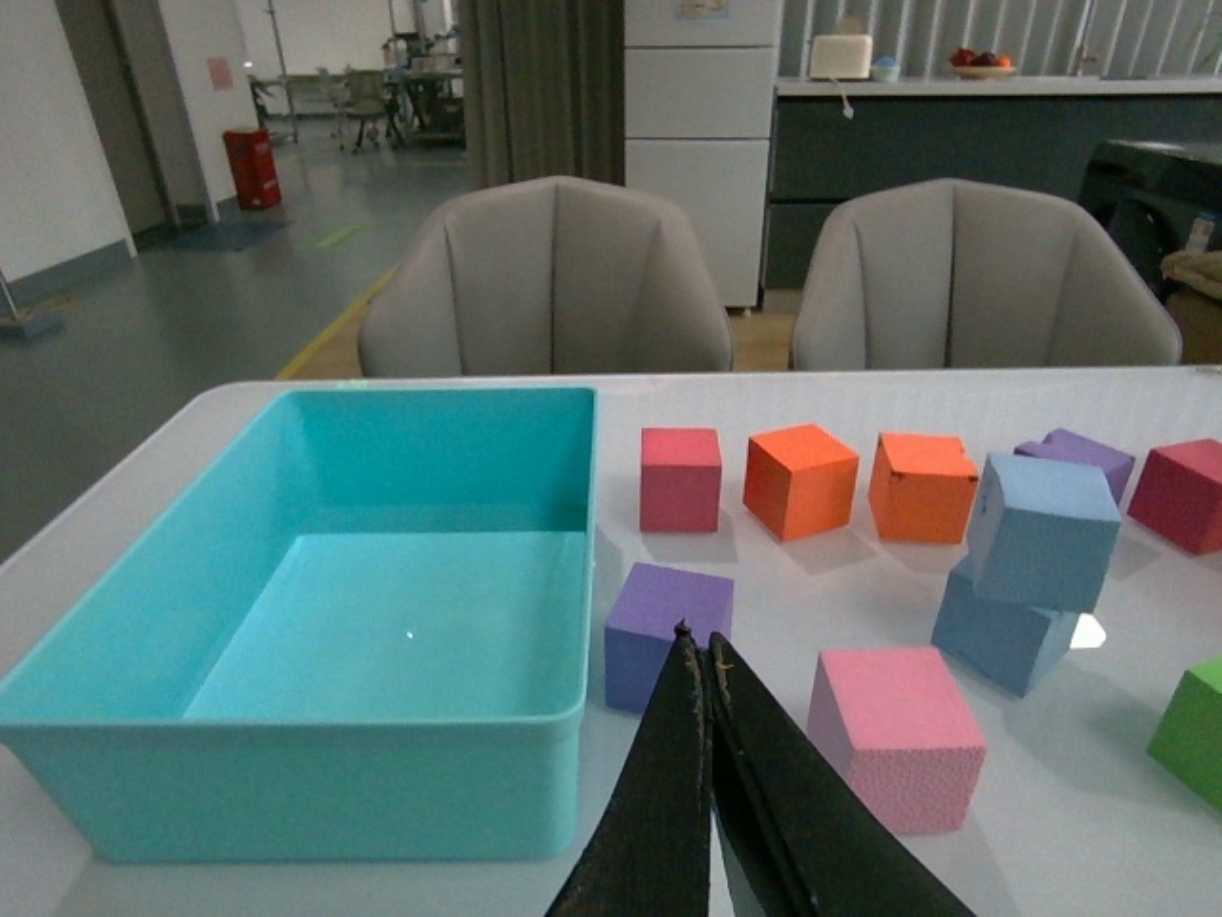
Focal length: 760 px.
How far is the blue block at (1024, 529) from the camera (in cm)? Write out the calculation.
Actual size: about 7.2 cm
Edges: (971, 520), (1114, 545)
Apparent size = sqrt((1114 - 971)^2 + (545 - 520)^2) = 145 px
Distance = focal length * actual size / apparent size = 760 * 7.2 / 145 = 37.7 cm
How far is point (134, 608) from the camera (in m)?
0.381
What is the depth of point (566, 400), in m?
0.561
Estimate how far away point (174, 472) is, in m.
0.661
